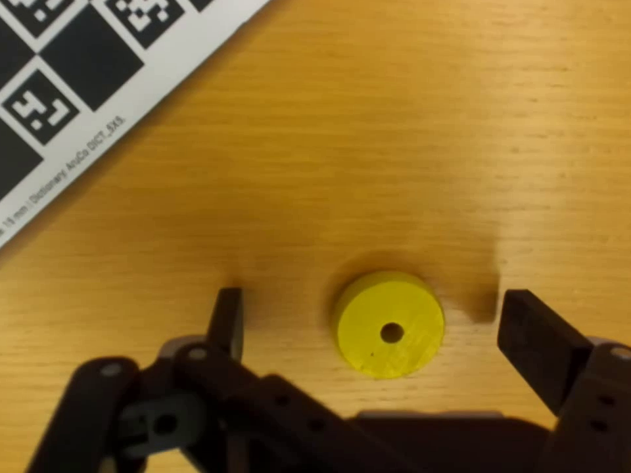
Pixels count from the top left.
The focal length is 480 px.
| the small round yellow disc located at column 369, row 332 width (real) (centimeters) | 3.6 |
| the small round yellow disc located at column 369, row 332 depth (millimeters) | 156 |
